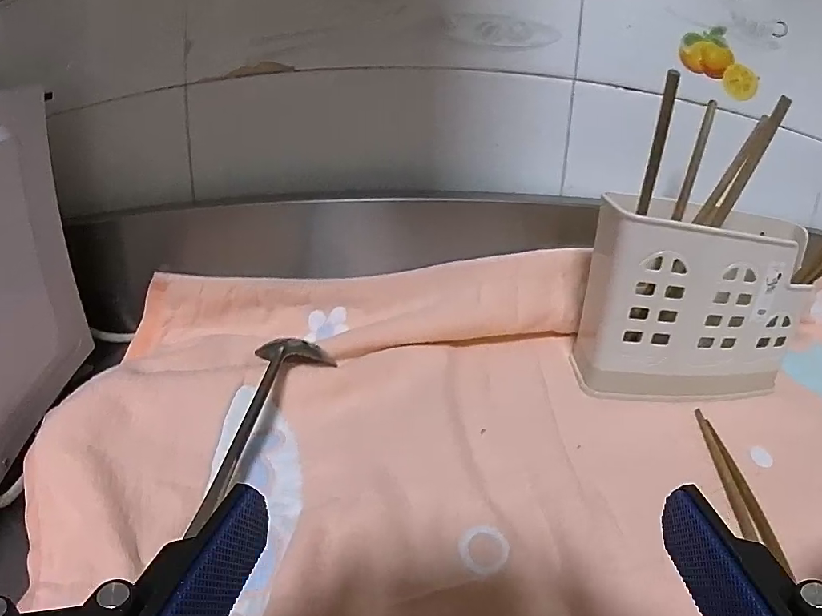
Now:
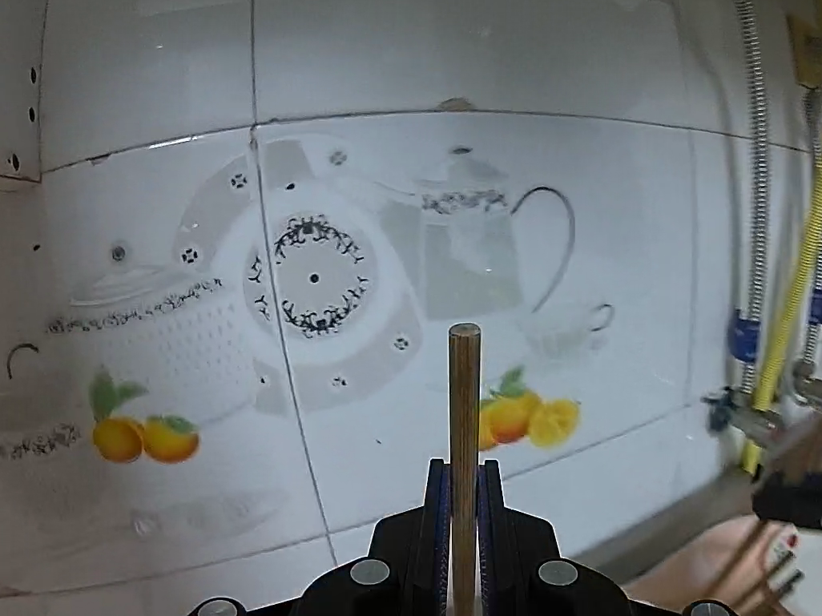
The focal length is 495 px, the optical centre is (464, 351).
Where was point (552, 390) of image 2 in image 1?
[742, 57]
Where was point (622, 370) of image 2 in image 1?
[789, 76]
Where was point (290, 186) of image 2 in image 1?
out of view
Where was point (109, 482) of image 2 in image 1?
out of view
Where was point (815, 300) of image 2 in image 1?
out of view
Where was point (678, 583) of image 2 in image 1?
hidden
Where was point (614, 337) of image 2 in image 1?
[786, 49]
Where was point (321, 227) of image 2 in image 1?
out of view
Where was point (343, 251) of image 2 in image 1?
out of view
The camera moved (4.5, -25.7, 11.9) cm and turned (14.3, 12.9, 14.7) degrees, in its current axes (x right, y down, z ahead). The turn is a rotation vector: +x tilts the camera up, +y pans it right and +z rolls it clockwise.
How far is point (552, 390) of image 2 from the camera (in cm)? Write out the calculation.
Same point in image 1: (742, 57)
Lens distortion: too large to triangulate
Estimated depth ≈ 34.8 cm
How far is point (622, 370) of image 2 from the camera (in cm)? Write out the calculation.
Same point in image 1: (789, 76)
Lens distortion: too large to triangulate
Estimated depth ≈ 37.5 cm
